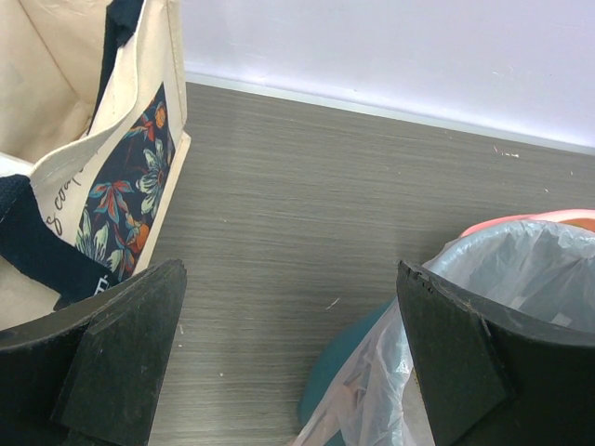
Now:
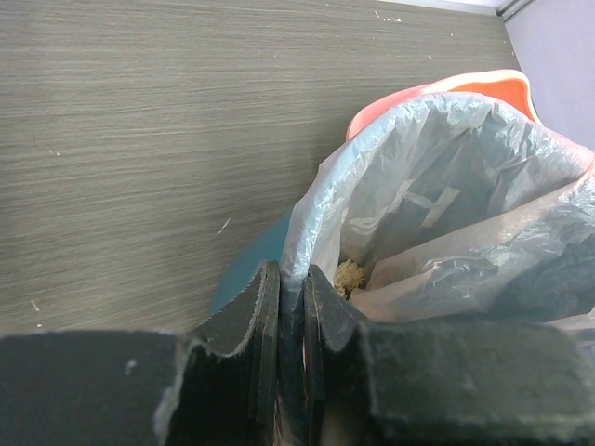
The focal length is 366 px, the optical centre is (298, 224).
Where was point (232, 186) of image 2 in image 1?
[346, 271]
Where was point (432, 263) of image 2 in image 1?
hidden
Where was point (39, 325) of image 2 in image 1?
[180, 345]
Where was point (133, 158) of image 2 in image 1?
[275, 233]
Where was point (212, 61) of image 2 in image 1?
[348, 171]
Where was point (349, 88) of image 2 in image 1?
[461, 207]
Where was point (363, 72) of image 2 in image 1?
[477, 195]
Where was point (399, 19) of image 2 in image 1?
[517, 155]
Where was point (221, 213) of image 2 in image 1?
[333, 291]
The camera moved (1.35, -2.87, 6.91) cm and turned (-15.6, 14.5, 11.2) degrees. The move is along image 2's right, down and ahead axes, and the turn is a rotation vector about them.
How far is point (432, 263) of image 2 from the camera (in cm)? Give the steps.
In image 1: hidden, so can't triangulate
Depth by eye ~ 27.8 cm
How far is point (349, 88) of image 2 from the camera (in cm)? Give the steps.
In image 1: (461, 207)
Lens distortion: small
With the camera's turn undone = (461, 207) rotated by (15.6, -14.5, -11.2) degrees = (350, 86)
Disparity in y = 86 - 88 = -2 px, too small to triangulate
Depth by eye ~ 52.5 cm
